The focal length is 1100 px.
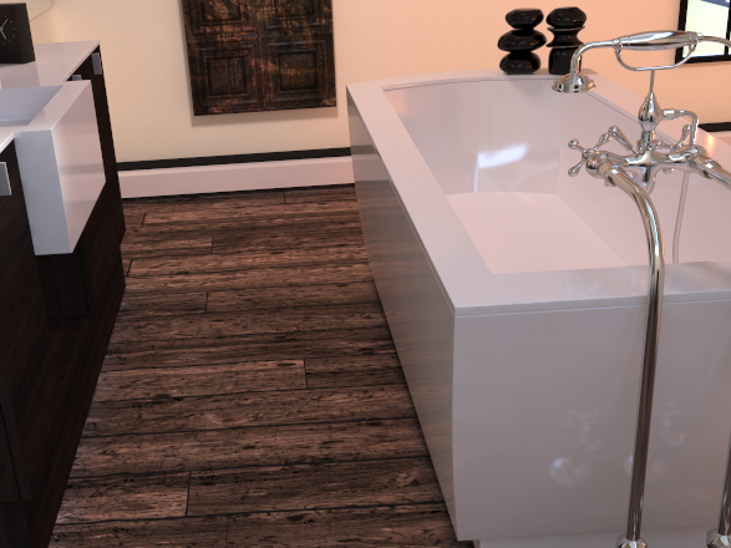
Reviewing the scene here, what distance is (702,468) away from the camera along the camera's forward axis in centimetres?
204

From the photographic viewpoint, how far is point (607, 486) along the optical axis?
6.73 ft

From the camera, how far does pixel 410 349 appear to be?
8.20 feet

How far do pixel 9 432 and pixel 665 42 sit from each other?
135cm

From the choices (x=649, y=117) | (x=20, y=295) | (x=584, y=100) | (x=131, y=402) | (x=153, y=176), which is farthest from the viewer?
(x=153, y=176)

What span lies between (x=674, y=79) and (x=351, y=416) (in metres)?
3.03

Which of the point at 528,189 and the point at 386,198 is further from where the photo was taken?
the point at 528,189

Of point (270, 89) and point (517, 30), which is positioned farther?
point (270, 89)

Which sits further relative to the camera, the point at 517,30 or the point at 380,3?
the point at 380,3

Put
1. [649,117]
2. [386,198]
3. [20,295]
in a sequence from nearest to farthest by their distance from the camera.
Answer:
[649,117], [20,295], [386,198]

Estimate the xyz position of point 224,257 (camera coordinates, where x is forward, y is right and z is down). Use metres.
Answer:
(4.13, -0.53, -0.06)

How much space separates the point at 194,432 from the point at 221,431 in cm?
7

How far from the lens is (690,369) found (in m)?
1.87

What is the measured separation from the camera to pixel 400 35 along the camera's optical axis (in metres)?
5.02

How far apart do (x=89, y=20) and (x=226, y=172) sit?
2.94 feet

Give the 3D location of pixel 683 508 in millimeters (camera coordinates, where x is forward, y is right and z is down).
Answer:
(2127, 598, 445)

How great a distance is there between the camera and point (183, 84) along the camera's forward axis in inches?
197

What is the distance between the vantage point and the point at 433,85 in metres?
3.70

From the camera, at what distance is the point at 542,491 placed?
205 cm

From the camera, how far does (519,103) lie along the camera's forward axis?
3725mm

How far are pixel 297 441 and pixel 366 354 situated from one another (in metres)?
0.56

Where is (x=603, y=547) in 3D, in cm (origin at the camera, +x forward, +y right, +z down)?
(220, 47, 54)

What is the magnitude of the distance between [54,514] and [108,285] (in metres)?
1.19
